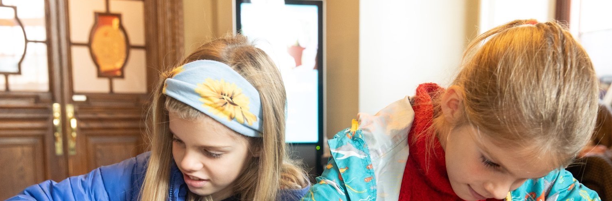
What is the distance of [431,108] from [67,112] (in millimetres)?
2679

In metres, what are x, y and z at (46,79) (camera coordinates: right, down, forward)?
(-1.76, -0.14, 2.73)

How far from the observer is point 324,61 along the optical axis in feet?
7.15

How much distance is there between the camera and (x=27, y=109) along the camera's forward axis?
8.83ft

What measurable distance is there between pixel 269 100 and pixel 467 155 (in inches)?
17.7

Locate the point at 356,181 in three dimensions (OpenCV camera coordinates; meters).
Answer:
(0.10, 0.15, 0.77)

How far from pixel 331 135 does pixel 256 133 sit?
1625mm

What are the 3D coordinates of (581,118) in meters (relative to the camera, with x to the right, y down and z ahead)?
(0.41, 0.03, 0.61)

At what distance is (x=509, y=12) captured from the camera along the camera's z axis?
212 centimetres

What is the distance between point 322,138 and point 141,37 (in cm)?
155

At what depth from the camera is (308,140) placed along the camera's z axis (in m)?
2.23

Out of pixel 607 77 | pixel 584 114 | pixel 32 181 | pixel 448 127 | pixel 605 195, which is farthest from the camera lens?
pixel 32 181

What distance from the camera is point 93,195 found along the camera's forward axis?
1020 millimetres

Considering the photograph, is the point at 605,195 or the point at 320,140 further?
the point at 320,140

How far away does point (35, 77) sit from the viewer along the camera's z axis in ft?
8.95

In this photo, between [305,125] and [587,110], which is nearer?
[587,110]

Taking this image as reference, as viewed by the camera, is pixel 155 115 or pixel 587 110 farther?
pixel 155 115

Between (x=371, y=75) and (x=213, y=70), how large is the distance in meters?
1.46

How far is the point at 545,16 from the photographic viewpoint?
6.89 ft

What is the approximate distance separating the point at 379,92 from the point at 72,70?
2.07 meters

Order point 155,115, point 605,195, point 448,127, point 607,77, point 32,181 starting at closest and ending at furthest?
point 448,127 < point 155,115 < point 605,195 < point 607,77 < point 32,181

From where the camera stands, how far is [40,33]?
8.82ft

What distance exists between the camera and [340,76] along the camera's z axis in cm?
240
